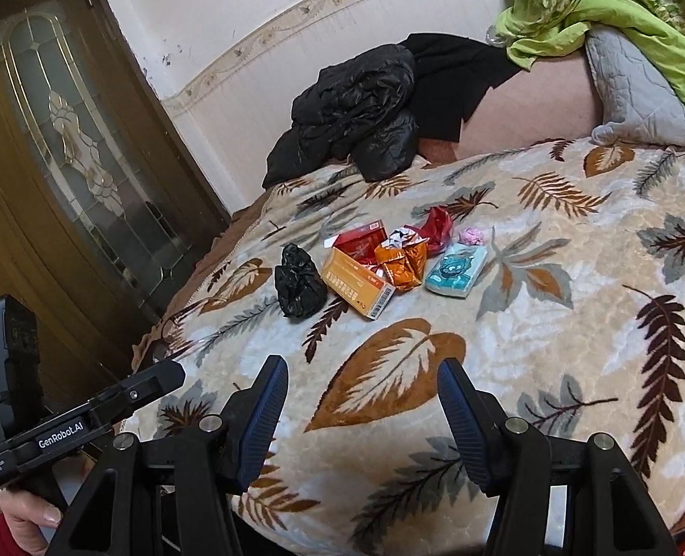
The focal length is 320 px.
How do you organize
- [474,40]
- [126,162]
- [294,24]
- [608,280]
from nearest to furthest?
[608,280]
[474,40]
[294,24]
[126,162]

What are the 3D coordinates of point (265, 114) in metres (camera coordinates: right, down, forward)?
(-0.297, -0.610, 1.045)

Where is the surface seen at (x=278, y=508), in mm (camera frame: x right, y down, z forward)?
(-64, 219, 238)

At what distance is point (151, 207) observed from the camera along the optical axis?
0.985 metres

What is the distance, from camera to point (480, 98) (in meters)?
0.581

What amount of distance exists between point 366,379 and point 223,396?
0.191 m

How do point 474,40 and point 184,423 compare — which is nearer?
point 184,423

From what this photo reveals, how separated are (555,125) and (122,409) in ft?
2.756

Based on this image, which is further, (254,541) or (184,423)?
(184,423)

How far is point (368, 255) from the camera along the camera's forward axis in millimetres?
420

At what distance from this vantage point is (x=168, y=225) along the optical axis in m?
1.048

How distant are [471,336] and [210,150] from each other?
1.301 metres

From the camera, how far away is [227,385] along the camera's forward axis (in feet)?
1.218

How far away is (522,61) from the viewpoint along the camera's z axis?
20.24 inches

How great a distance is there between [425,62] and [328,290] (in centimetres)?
64.1

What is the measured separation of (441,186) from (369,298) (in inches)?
13.08

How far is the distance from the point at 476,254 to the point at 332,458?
27.1 centimetres

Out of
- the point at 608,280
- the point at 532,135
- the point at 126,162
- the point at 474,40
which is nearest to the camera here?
the point at 608,280

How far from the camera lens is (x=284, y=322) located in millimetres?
436

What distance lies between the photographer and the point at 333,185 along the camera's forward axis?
752 mm

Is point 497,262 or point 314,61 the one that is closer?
point 497,262

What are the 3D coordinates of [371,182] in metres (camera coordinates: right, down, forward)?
(0.064, -0.219, 0.694)

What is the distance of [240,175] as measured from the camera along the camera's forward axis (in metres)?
1.263
